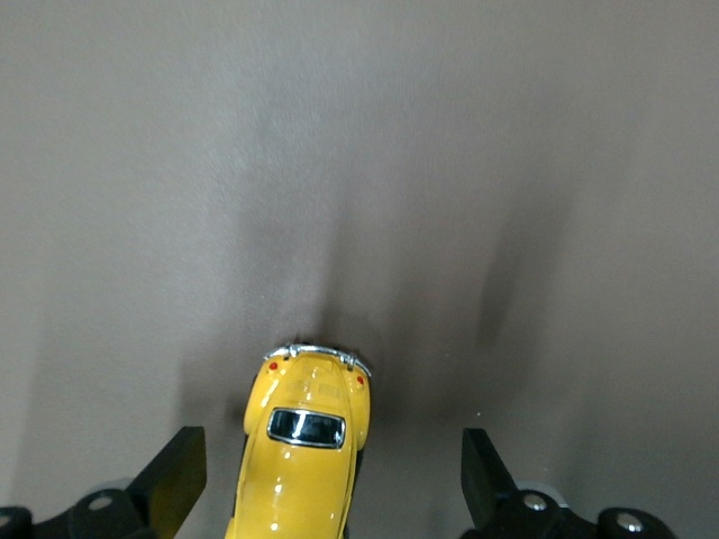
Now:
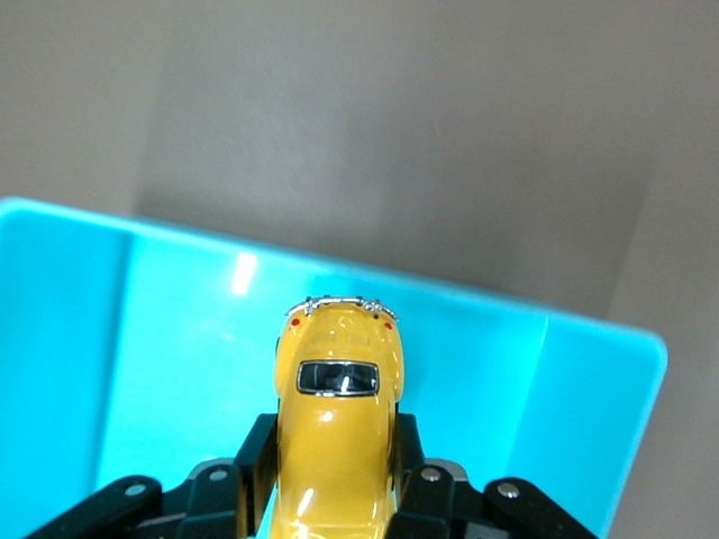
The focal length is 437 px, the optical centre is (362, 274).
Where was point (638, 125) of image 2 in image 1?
out of view
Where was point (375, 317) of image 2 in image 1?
moved
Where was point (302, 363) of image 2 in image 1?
moved
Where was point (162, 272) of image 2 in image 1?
out of view
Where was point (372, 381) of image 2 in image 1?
moved
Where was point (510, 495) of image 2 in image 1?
on the gripper
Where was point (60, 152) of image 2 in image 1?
out of view
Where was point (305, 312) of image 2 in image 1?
moved
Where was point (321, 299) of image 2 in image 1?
moved
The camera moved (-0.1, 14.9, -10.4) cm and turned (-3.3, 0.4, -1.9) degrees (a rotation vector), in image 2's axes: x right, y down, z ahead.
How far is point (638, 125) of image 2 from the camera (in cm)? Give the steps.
Match in image 1: out of view, so can't triangulate
Estimated depth ≈ 29.7 cm
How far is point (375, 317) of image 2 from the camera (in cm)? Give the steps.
Match in image 1: it moved, so can't triangulate
Estimated depth ≈ 16.4 cm
